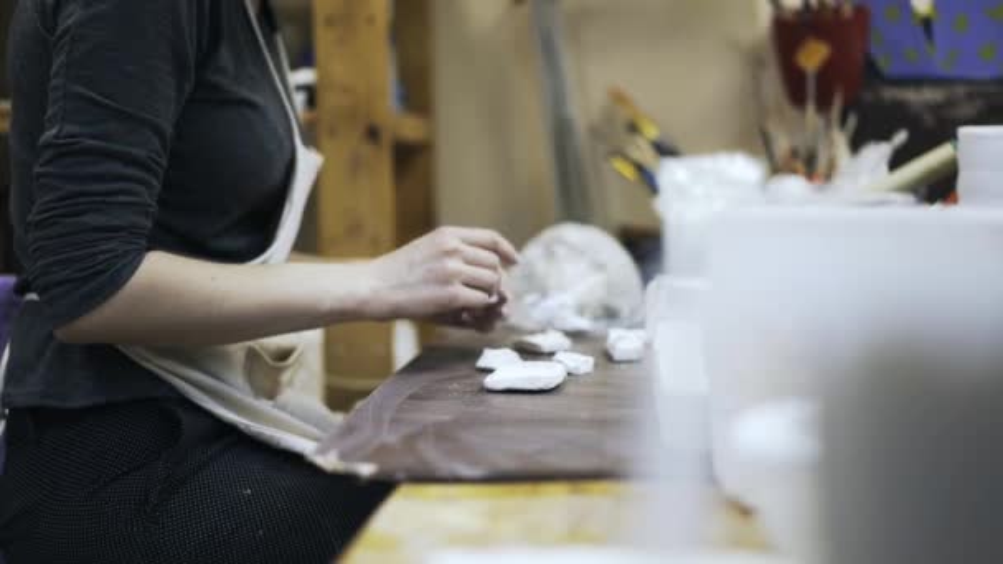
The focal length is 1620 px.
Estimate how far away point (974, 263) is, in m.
0.796
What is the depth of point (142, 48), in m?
1.125
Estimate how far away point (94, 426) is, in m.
1.198
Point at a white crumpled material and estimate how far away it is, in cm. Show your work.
Location: (574, 282)
Endpoints: (508, 286), (640, 279)
Apparent size = √((640 − 508)² + (286 − 279)²) = 132 px
Actual size ≈ 12.0 cm
Distance from the camera = focal length × actual size ÷ apparent size = 1620 × 12.0 ÷ 132 = 147.3 cm
